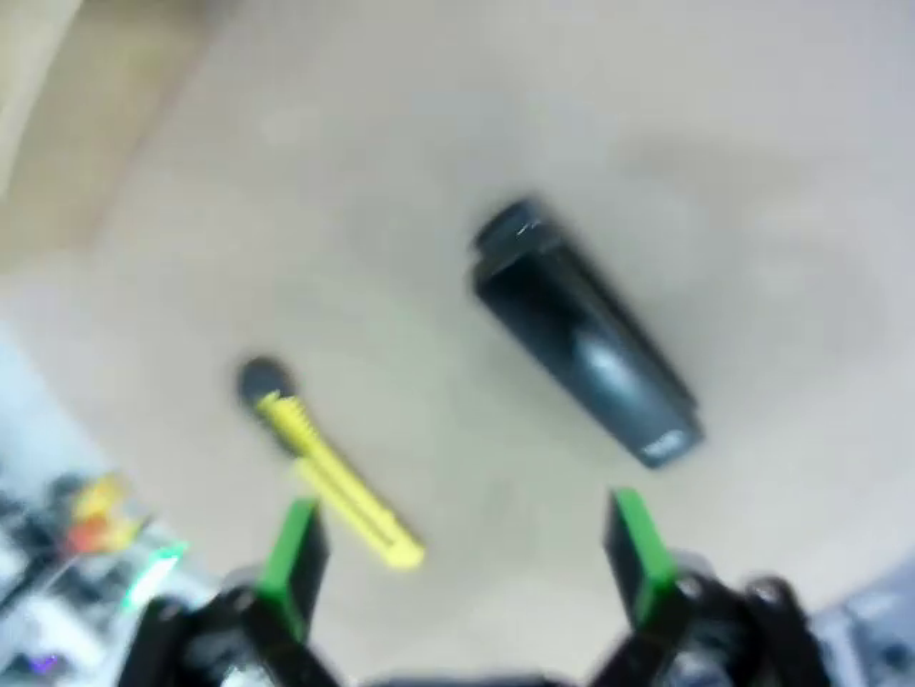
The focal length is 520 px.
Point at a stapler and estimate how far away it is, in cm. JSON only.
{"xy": [584, 334], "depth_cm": 16.8}
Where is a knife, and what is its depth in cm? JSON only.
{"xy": [333, 474], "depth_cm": 27.2}
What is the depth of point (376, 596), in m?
0.324
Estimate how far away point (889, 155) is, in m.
0.154
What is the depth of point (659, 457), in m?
0.197
